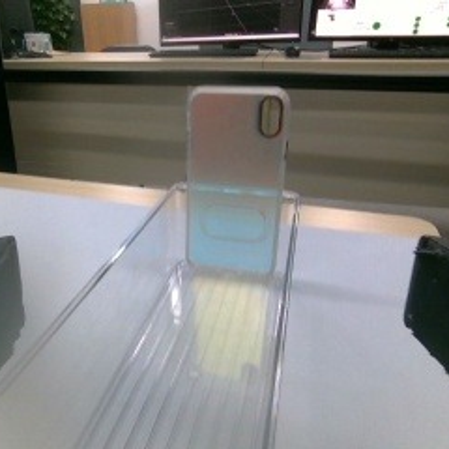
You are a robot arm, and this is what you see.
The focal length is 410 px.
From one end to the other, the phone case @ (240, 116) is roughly 0.144 m.
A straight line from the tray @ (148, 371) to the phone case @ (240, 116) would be 0.184 m long.
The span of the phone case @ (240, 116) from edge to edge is 0.073 m.
